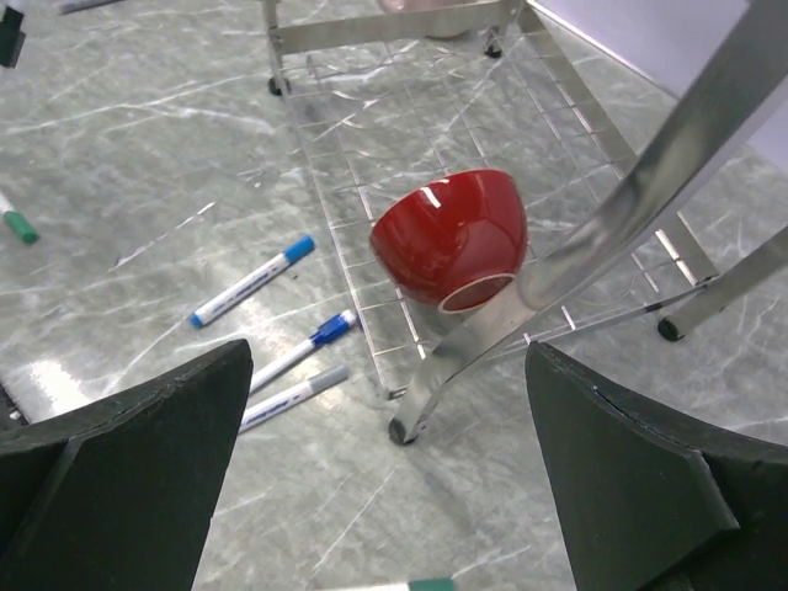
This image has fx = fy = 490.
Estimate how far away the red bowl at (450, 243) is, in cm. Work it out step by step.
Physical size ≈ 9.8 cm
Edges: (391, 276), (522, 210)
Apparent size = √((522 − 391)² + (276 − 210)²) = 147 px
Distance = focal length × physical size ÷ apparent size = 490 × 9.8 ÷ 147 = 32.7 cm
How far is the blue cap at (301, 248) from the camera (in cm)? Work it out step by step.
Physical size ≈ 2.8 cm
Edges: (286, 258), (313, 241)
Apparent size = √((313 − 286)² + (258 − 241)²) = 32 px
Distance = focal length × physical size ÷ apparent size = 490 × 2.8 ÷ 32 = 42.9 cm
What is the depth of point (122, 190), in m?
0.443
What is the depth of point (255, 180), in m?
0.464
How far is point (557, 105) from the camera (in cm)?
55.6
